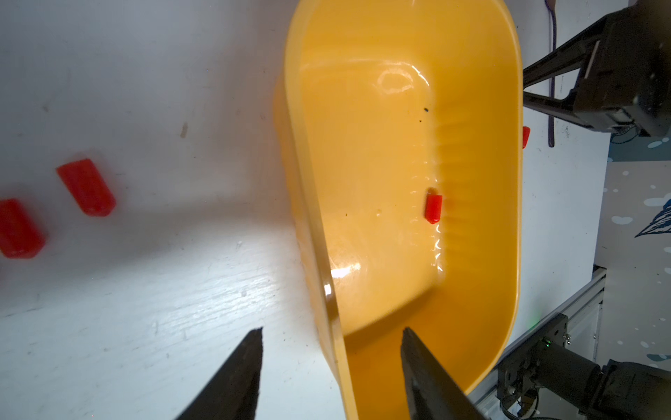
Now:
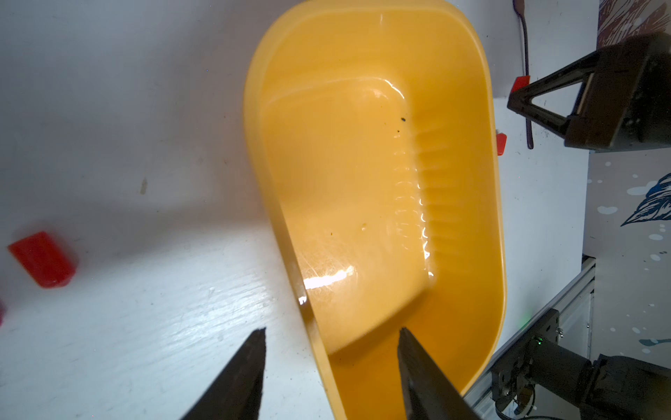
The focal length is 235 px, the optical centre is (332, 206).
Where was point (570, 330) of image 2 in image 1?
[577, 338]
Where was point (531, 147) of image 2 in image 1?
[551, 145]
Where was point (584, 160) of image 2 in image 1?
[602, 167]
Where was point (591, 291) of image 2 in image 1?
[600, 302]
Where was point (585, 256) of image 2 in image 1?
[596, 266]
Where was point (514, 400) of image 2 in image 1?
[518, 402]
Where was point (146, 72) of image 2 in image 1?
[195, 18]
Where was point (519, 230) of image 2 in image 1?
[534, 229]
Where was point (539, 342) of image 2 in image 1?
[547, 345]
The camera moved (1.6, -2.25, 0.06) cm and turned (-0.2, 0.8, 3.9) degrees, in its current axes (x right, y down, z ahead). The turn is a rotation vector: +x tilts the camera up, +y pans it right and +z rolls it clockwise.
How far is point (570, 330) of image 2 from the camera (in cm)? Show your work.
In image 1: (577, 338)
Lens distortion: small, but non-square pixels can throw off triangulation
Depth by eye: about 47.0 cm
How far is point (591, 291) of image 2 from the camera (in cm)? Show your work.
In image 1: (600, 302)
Lens distortion: small
Without the rotation = (600, 302) rotated by (0.2, -0.8, -3.9) degrees = (598, 282)
Parallax in y = 282 - 291 = -9 px, too small to triangulate
Depth by eye: about 52.9 cm
